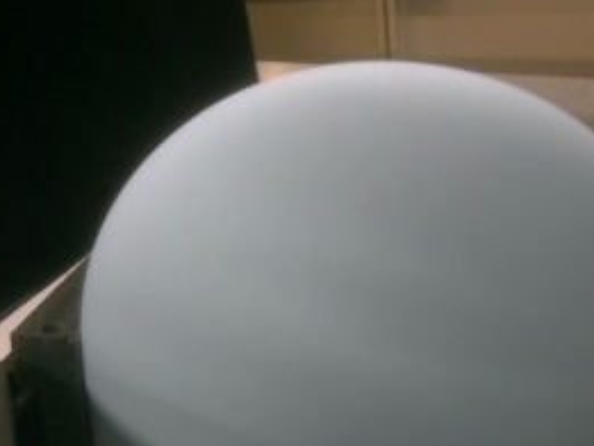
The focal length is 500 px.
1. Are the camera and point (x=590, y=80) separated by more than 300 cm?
no
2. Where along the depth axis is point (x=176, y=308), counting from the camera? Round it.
approximately 6 cm
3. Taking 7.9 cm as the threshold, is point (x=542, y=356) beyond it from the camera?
no
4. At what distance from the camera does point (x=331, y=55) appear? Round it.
approximately 195 cm
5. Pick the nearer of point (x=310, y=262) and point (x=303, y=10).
point (x=310, y=262)
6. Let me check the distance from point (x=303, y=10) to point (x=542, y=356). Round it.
approximately 202 cm
